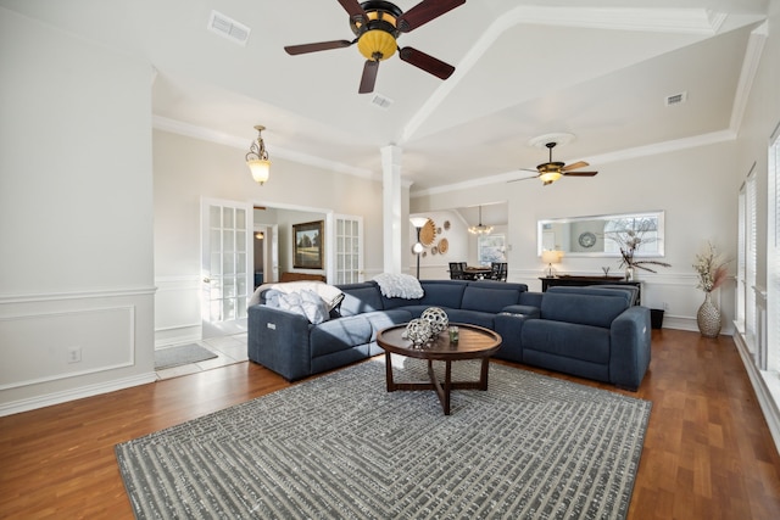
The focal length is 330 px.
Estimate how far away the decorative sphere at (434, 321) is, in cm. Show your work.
Opposite edges: (427, 307), (444, 330)
Real span: about 25.4 cm
Apparent span = sqrt((444 - 427)^2 + (330 - 307)^2) = 29 px
Distance from the camera = focal length * real span / apparent span = 330 * 25.4 / 29 = 289.0 cm
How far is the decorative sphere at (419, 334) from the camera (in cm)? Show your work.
Opposite edges: (404, 332), (432, 332)
Real span: about 23.4 cm
Apparent span = 432 - 404 = 28 px
Distance from the camera = focal length * real span / apparent span = 330 * 23.4 / 28 = 275.8 cm
